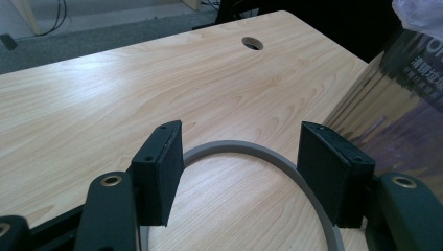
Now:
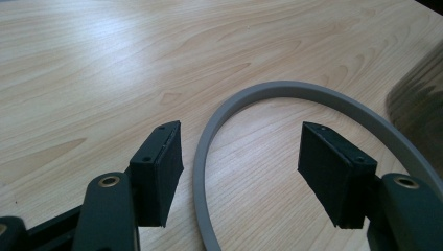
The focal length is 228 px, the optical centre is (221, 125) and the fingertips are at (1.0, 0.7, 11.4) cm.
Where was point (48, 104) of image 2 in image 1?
[21, 177]
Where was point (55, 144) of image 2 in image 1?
[27, 214]
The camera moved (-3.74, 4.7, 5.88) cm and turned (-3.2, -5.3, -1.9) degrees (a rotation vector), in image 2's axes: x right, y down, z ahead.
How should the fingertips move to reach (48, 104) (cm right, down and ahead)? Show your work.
Same point in image 1: (21, 177)
Lens distortion: small
Without the rotation = (21, 177) rotated by (3.2, 5.3, 1.9) degrees = (56, 155)
Disparity in y = 155 - 104 = 51 px
Pixels from centre = 155 - 125 = 30 px
Depth = (focal length * move down - pixels from centre * move ahead) / disparity = (228 * 4.7 - 30 * 5.88) / 51 = (1071.6 - 176.4) / 51 = 895.2 / 51 = 17.6 cm
Right of the camera: about -13.6 cm
Down from the camera: about -1.7 cm
Offset = (right, down, depth) - fingertips = (-13.6, -1.7, 17.6) - (1.0, 0.7, 11.4) = (-14.6, -2.4, 6.2) cm
If I closed now, would that point be between the fingertips? no
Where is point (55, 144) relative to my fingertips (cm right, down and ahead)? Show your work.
Same point in image 1: (27, 214)
Lens distortion: small
Without the rotation = (27, 214) rotated by (3.2, 5.3, 1.9) degrees = (62, 189)
Disparity in y = 189 - 144 = 45 px
Pixels from centre = 189 - 125 = 64 px
Depth = (focal length * move down - pixels from centre * move ahead) / disparity = (228 * 4.7 - 64 * 5.88) / 45 = (1071.6 - 376.32) / 45 = 695.28 / 45 = 15.5 cm
Right of the camera = (x - centre x) * depth / focal length = (55 - 221) * 15.5 / 228 = -11.3 cm
Down from the camera = (y - centre y) * depth / focal length = (144 - 125) * 15.5 / 228 = 1.3 cm
Offset = (right, down, depth) - fingertips = (-11.3, 1.3, 15.5) - (1.0, 0.7, 11.4) = (-12.3, 0.6, 4.1) cm
If I closed now, would that point be between the fingertips? no
